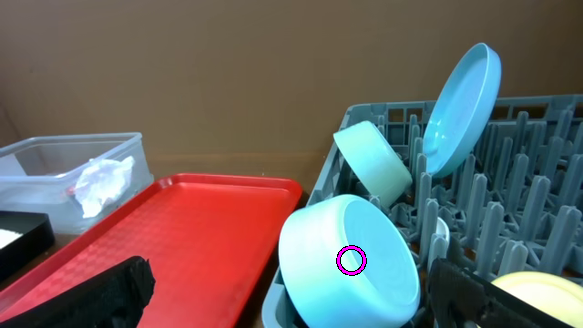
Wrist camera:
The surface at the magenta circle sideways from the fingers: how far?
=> 39 mm right
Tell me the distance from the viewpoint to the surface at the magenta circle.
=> 187 mm
